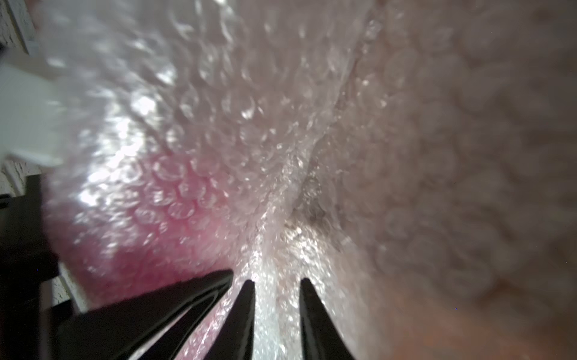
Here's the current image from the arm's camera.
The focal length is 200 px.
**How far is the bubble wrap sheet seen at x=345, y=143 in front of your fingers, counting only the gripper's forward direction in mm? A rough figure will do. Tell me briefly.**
20mm along the approach axis.

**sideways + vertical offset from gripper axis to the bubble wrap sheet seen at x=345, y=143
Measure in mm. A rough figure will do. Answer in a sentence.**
Correction is 28mm right and 62mm up.

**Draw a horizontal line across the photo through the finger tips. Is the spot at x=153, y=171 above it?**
Yes.

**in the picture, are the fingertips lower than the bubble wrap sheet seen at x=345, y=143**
Yes.

